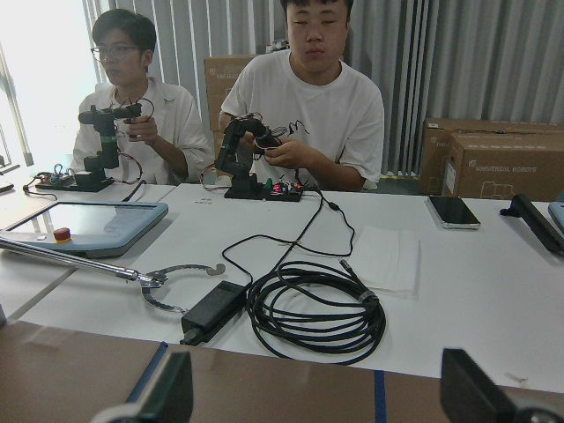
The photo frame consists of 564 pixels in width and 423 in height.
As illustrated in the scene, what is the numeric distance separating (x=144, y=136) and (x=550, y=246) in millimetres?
1079

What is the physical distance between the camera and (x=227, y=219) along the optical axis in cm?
94.3

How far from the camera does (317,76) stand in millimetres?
1254

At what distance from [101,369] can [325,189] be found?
983 millimetres

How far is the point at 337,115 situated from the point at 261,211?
1.631ft

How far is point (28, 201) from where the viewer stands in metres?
1.07

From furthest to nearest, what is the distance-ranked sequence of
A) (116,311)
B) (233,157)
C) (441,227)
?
1. (233,157)
2. (441,227)
3. (116,311)

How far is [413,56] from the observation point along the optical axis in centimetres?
294.9

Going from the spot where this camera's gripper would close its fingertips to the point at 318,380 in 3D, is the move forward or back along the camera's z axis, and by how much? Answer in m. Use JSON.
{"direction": "forward", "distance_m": 0.259}

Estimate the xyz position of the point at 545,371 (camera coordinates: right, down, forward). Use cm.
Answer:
(33.4, 20.4, 51.9)

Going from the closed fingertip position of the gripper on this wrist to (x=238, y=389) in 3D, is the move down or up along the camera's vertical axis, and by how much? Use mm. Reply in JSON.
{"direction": "down", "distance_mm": 120}

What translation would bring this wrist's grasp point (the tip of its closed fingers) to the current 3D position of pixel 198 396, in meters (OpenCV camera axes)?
(-0.096, 0.124, 0.243)

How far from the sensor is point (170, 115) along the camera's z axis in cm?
147.5

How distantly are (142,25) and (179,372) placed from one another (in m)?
1.50

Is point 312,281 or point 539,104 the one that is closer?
point 312,281

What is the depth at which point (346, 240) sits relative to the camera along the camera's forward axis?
84.4 centimetres

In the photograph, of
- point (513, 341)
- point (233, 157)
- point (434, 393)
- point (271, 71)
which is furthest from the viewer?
point (271, 71)

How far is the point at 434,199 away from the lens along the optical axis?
3.273 ft

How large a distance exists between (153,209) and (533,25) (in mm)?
2992

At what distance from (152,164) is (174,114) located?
0.23m

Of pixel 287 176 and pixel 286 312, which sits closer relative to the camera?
pixel 286 312

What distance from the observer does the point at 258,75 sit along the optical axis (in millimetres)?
1342

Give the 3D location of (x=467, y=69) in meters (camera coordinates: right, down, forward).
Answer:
(1.325, -1.028, 2.953)

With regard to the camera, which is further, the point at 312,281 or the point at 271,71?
the point at 271,71

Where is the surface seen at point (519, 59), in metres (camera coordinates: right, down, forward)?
(1.653, -1.068, 2.863)

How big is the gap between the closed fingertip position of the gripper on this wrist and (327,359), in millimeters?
410

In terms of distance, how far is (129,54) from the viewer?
54.05 inches
